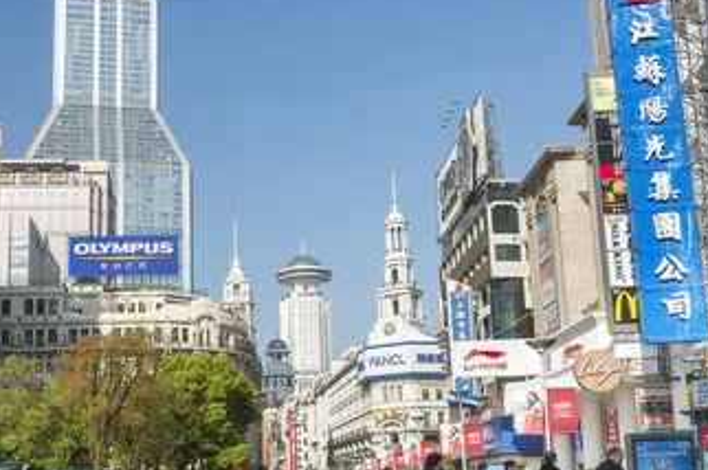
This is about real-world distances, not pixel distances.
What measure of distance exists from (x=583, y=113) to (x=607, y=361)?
64.2 ft

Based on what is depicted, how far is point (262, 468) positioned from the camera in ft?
80.2

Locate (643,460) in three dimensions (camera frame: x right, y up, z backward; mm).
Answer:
(7417, -5806, -30919)

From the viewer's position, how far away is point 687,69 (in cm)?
4221

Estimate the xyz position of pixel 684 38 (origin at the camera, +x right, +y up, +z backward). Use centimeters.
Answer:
(1186, 713, -4244)

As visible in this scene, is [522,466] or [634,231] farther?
[522,466]

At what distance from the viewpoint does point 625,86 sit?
4076cm

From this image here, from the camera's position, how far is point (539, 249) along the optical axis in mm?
67907

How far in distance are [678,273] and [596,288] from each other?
21.4m

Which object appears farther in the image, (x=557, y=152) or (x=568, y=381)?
(x=557, y=152)

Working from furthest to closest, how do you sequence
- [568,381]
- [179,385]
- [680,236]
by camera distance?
[179,385]
[568,381]
[680,236]

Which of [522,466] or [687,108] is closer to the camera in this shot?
[687,108]

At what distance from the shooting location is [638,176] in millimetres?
39971

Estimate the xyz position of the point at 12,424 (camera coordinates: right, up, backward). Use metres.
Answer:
(-19.75, -11.03, -65.19)

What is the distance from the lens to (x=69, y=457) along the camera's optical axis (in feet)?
203

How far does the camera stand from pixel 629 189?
3999 cm

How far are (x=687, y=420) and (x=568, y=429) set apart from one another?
4.34 meters

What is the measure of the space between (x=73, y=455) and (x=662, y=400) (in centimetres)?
3460

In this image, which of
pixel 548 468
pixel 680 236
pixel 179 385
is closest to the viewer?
pixel 548 468

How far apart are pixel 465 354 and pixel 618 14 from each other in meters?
21.4

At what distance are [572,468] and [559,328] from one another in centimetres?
781

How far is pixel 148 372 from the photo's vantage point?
187ft

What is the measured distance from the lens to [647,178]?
39.9 m
